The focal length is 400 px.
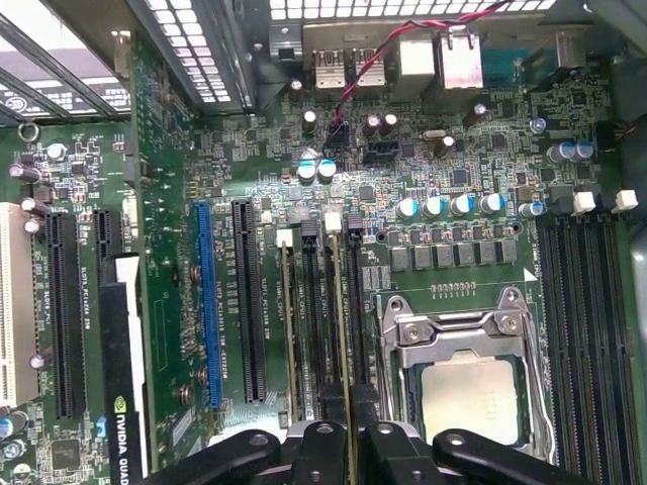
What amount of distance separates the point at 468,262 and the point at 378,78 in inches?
3.64

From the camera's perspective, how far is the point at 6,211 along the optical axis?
0.546 ft

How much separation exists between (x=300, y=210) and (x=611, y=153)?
157mm

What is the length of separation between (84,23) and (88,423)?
16.2cm

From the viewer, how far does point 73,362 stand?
0.575 feet

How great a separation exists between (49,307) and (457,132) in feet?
0.678

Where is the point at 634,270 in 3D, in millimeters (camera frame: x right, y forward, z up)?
(154, 195, -11)

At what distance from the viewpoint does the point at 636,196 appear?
0.625 ft

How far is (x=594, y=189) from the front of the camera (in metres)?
0.192

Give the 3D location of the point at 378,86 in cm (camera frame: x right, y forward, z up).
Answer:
(2.5, 17.8, 7.2)

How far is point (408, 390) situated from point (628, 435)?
109mm

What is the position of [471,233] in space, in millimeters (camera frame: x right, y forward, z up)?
(71, 190, 6)

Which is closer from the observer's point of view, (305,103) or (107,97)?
(107,97)

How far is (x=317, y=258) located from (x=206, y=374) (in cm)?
6.8

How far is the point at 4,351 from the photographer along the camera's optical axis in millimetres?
165

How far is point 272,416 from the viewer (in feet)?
0.597

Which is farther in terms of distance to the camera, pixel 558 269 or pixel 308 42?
pixel 558 269

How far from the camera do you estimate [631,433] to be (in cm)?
18.8

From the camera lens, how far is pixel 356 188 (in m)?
0.189

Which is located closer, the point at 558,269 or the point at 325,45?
the point at 325,45

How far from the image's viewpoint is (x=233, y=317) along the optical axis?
0.183 metres
